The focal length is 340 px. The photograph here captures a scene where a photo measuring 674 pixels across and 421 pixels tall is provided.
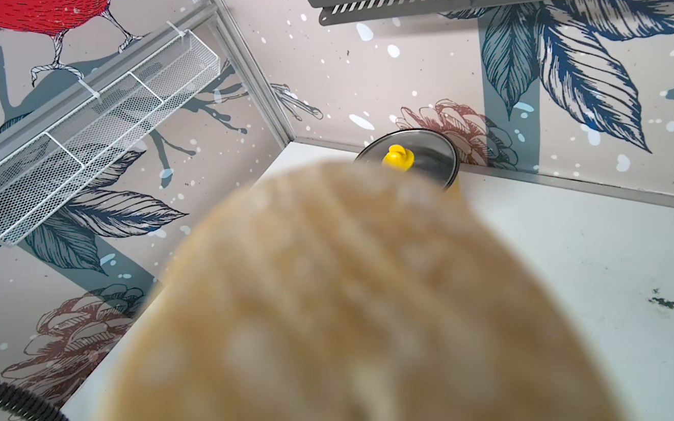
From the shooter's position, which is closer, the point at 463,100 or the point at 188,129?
the point at 463,100

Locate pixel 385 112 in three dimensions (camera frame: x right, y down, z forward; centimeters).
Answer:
(10.3, -19.3, 70.8)

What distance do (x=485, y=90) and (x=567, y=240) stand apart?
248 millimetres

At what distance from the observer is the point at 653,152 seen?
45.9 cm

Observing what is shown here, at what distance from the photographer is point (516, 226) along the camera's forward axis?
1.714 ft

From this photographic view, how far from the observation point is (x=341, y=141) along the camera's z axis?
2.830 feet

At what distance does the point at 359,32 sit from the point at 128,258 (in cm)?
64.2

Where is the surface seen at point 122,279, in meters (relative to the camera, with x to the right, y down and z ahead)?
(-0.452, 0.133, 0.757)

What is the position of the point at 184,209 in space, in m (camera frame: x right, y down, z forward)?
(-0.355, -0.005, 0.822)

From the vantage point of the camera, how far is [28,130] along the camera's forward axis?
21.53 inches

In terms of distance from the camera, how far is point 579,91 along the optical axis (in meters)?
0.463

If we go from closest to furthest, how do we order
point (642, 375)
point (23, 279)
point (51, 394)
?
point (642, 375), point (23, 279), point (51, 394)

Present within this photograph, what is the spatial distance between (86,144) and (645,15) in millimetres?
825

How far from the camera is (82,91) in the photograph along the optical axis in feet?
1.920

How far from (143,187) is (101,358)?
34.4cm

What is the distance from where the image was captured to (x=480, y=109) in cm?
57.3

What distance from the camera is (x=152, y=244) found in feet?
2.585

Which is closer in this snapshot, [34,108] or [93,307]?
[34,108]

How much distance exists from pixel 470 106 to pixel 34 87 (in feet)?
2.411

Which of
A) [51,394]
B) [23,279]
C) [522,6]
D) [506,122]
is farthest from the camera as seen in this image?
[51,394]

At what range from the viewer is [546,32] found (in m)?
0.436

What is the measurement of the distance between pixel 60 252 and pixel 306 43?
0.601 meters

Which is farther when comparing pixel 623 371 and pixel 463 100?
pixel 463 100
